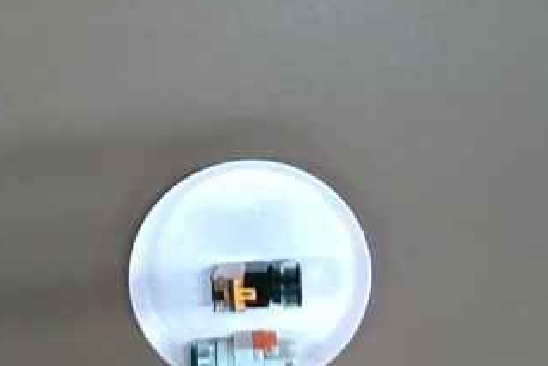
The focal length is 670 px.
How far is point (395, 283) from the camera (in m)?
0.53
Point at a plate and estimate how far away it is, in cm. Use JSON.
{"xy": [238, 211], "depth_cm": 51.2}
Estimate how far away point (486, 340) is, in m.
0.55
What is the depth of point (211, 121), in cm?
49.5
